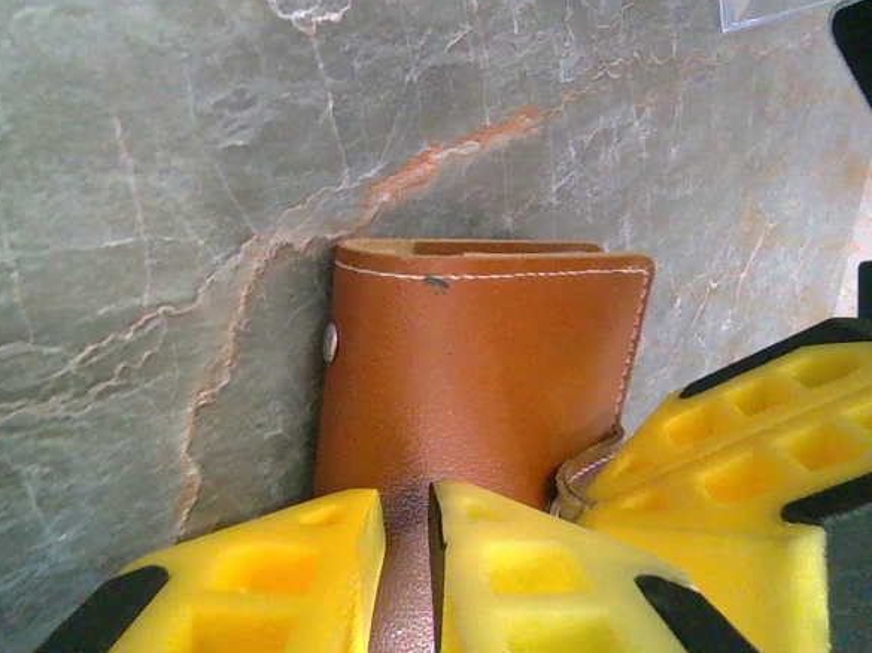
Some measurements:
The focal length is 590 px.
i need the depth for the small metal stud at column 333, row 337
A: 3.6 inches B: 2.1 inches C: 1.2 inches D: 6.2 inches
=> A: 3.6 inches
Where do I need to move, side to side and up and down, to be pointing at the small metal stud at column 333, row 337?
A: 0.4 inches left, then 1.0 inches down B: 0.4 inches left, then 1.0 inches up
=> B: 0.4 inches left, then 1.0 inches up
